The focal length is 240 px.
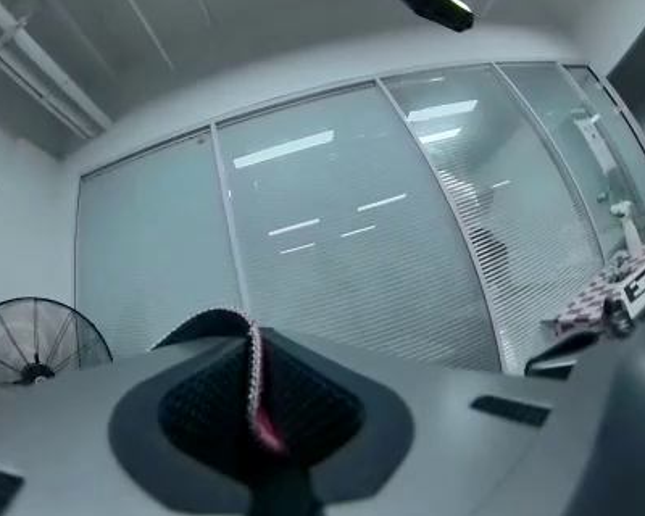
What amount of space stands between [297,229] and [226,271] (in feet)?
1.271

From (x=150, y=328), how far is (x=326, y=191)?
1.106m

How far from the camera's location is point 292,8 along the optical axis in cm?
148.2

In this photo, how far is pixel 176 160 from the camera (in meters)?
1.156

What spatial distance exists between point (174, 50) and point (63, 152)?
4.241 ft

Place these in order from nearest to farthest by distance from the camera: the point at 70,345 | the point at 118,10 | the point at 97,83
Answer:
the point at 70,345, the point at 118,10, the point at 97,83

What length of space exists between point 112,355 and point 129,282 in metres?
0.405

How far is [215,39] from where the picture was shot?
1353mm

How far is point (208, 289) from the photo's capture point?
104.9 centimetres

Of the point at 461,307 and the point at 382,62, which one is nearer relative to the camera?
the point at 461,307

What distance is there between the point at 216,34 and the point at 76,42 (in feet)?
3.993

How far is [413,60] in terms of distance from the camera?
1415 mm

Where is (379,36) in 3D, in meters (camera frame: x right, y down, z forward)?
(0.559, -1.632, 1.453)

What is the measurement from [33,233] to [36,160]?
22.36 inches

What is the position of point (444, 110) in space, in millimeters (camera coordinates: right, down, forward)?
(798, -852, 1333)

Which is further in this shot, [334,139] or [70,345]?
[334,139]

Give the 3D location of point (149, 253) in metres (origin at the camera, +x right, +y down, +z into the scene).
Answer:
(-0.881, 0.007, 1.047)

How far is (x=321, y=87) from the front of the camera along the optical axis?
4.233ft

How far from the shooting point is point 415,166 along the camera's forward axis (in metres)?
1.244

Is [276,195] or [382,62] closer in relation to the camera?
[276,195]

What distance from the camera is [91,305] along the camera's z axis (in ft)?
3.128

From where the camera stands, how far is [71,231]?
3.227ft

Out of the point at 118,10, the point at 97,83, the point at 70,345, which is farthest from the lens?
the point at 97,83
